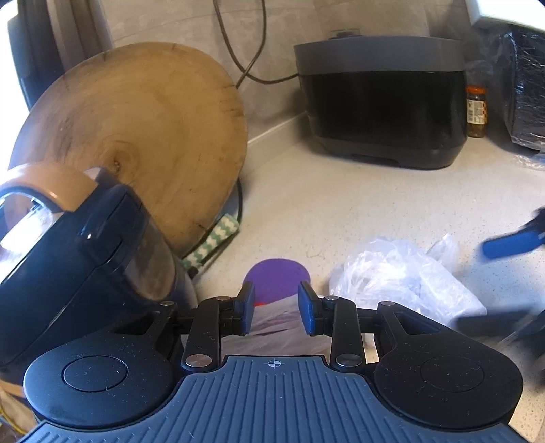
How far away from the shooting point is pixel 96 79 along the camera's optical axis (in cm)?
24.7

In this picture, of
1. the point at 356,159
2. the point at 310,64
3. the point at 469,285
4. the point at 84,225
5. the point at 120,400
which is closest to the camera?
the point at 120,400

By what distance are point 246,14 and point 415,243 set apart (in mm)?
566

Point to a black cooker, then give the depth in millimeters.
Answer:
(382, 102), 350 millimeters

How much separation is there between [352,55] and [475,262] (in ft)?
1.128

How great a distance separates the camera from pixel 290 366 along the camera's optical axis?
61 millimetres

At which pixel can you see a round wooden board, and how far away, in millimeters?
(143,130), 288 millimeters

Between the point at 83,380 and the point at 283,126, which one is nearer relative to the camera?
the point at 83,380

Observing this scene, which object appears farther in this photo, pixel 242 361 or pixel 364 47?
pixel 364 47

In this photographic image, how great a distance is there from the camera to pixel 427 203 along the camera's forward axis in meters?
0.314

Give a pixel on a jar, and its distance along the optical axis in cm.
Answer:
(476, 111), 39.0 cm

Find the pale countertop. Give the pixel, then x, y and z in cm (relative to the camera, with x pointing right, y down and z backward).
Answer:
(341,204), at (10.0, -3.2, -36.7)

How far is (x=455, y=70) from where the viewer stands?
0.875 ft

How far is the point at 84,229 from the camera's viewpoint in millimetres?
111

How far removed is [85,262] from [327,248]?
0.259m

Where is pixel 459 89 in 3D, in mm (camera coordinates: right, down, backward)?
(303, -223, -284)

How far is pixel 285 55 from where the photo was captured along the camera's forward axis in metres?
0.530

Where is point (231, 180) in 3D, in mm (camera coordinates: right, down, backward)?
(-59, -65, -353)

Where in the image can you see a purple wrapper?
(278,278)

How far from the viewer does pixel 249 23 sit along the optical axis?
436 millimetres

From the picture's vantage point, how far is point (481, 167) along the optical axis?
34.2cm

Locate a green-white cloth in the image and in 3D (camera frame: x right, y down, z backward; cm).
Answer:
(215,239), at (-8.0, 1.7, -34.3)

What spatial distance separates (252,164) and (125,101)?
1.012ft
